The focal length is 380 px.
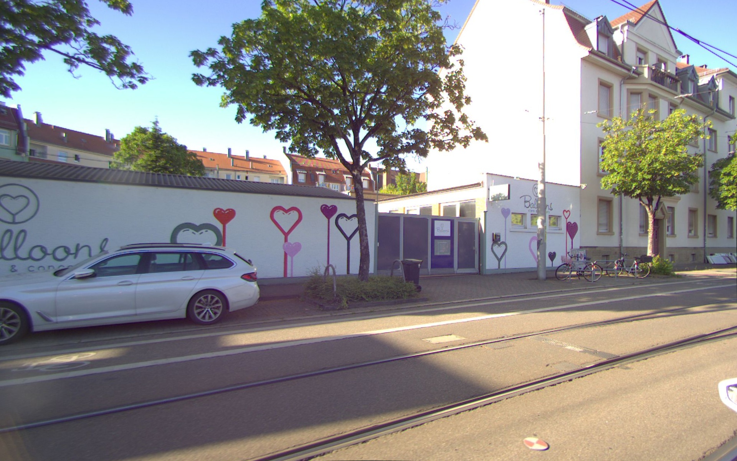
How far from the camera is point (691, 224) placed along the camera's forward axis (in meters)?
27.5

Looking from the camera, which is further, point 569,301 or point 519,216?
point 519,216

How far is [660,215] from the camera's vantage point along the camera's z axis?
24138mm

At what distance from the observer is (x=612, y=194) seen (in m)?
21.9

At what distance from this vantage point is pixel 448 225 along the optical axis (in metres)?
15.7

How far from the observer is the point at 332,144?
10704 mm

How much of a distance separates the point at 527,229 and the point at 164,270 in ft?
51.3

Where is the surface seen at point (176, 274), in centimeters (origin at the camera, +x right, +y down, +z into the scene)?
(-362, 73, 701)

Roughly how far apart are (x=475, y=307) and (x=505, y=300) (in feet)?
4.65

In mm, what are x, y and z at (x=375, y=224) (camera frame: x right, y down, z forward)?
(148, -310, 13638)

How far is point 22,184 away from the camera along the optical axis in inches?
341

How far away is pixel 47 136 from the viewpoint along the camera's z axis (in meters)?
50.3

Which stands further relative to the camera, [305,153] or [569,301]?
[305,153]

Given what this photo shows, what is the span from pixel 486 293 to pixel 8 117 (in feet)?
197

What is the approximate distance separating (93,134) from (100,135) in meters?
0.98

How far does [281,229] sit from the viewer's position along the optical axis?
11.8 m

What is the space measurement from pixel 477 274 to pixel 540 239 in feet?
9.26

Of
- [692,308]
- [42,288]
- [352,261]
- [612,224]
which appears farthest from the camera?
[612,224]

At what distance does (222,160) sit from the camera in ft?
224

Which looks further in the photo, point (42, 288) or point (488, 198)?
point (488, 198)

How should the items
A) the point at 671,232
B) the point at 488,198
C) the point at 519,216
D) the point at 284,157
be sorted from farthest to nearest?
the point at 284,157 > the point at 671,232 > the point at 519,216 > the point at 488,198

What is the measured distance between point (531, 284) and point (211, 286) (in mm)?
10439

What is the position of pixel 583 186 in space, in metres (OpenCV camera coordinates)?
(11.45, -2.42, 20.36)
